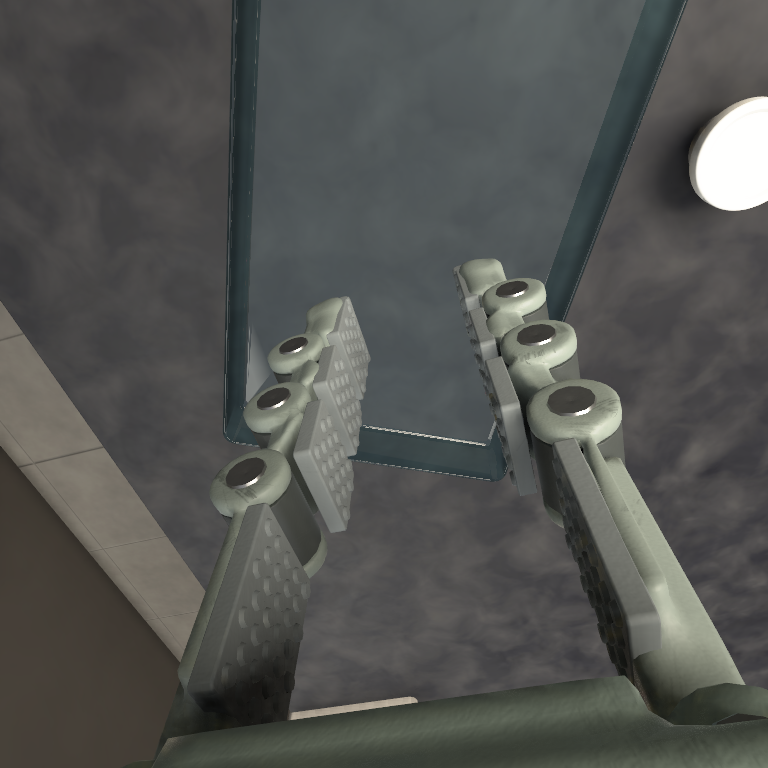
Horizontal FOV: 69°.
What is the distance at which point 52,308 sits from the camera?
41.4 cm

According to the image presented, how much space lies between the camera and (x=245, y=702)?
7.2 centimetres

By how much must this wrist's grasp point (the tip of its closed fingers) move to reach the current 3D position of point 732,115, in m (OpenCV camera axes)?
(0.184, -0.137, 0.155)

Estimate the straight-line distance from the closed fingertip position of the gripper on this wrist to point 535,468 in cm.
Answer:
36.9

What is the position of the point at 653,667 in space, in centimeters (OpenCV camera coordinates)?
(3.0, 3.1, 6.1)

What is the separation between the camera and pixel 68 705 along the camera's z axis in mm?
1503

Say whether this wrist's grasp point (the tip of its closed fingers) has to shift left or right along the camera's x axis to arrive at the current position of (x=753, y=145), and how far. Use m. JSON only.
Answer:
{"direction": "right", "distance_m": 0.202}

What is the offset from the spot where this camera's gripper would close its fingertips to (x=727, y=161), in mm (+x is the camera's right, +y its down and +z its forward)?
(190, -117, 169)

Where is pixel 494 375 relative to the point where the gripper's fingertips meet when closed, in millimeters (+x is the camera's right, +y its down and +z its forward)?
(14, 9, -44)

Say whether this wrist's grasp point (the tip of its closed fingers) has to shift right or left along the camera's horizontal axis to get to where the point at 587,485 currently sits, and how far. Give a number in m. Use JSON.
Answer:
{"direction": "right", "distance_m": 0.021}

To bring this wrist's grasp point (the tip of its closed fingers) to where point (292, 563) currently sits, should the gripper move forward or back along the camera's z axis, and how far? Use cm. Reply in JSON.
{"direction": "back", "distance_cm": 5.2}

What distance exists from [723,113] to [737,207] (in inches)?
2.16

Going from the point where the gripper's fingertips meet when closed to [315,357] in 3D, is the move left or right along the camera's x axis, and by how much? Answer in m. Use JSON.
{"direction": "left", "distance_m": 0.024}

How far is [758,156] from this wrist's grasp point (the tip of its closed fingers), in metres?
0.291

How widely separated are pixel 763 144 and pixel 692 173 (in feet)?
0.123

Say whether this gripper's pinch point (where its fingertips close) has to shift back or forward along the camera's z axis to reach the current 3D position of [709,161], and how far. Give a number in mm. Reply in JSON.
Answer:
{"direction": "forward", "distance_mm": 169}

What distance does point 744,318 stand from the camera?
40.6 centimetres

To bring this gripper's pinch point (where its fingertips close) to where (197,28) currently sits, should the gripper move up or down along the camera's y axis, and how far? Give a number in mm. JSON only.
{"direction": "up", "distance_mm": 193}

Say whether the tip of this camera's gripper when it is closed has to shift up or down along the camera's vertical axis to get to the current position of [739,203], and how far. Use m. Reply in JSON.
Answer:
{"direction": "up", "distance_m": 0.097}

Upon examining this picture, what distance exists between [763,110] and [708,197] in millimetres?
49
